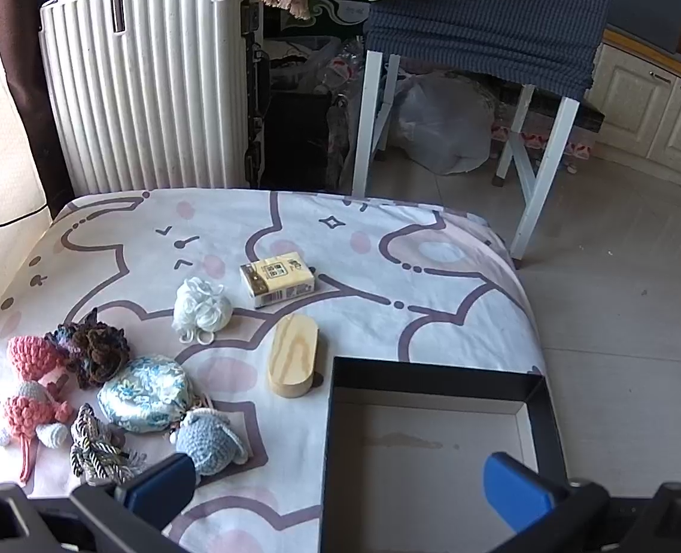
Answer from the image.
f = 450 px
I'd like the distance from the camera to pixel (420, 119). (in centimetres) Roughly is fine.

Estimated at 111 centimetres.

Estimate the distance between the camera and pixel (491, 288). (in centimetres) Roughly is fine.

Looks like 57 centimetres.

Give the depth of pixel (587, 468) relative to the camera. (in centimetres) Roughly is fine.

Roughly 55 centimetres.

How far is pixel (587, 468) away from pixel (489, 35)? (in centimetres) Roughly is fine.

~68 centimetres

Report the depth value at pixel (315, 403). (in centimetres) Roughly is fine.

About 42 centimetres.

Please report the distance between the lens and pixel (550, 468). (in centimetres) Roughly is fine.

I'd say 33 centimetres.

Determine whether pixel (489, 35) is located at a distance greater than 30 centimetres from the camera.

yes

